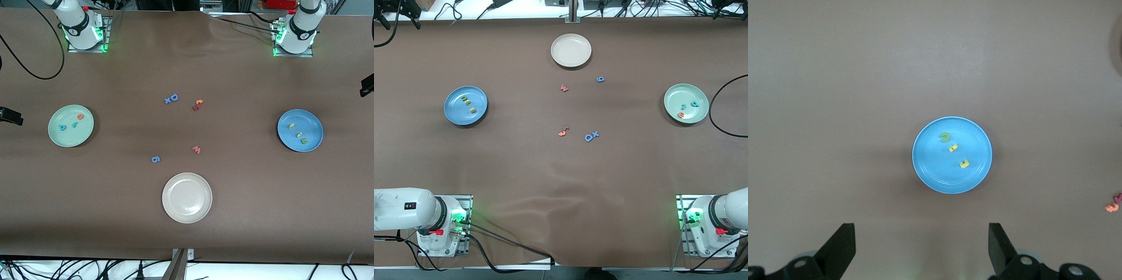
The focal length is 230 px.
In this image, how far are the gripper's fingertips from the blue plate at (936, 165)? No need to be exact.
42 centimetres

